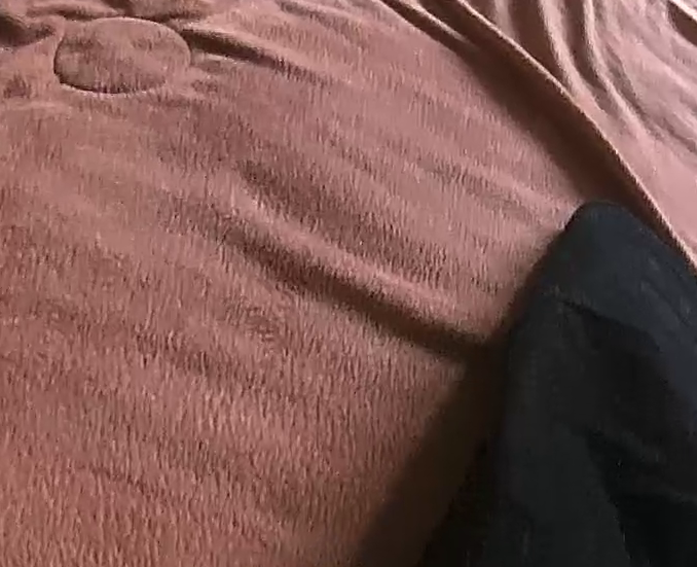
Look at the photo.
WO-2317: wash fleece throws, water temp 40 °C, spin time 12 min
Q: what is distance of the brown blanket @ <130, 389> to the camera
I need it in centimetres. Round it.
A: Approximately 17cm.
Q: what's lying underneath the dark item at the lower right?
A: The dark item is on top of a fuzzy pinkish-brown fabric.
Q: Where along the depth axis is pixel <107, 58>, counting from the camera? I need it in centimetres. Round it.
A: Approximately 24cm.
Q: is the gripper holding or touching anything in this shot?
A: No grasp visible.
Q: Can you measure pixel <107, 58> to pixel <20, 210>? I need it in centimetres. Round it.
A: Approximately 8cm.
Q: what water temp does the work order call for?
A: The work order calls for a water temp of 40 °C.
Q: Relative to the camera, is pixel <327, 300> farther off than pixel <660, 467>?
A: Yes.
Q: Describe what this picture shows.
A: A close-up of a soft, wrinkled pinkish-brown fabric with a round raised patch at the upper left and a dark, black-looking item at the lower right.
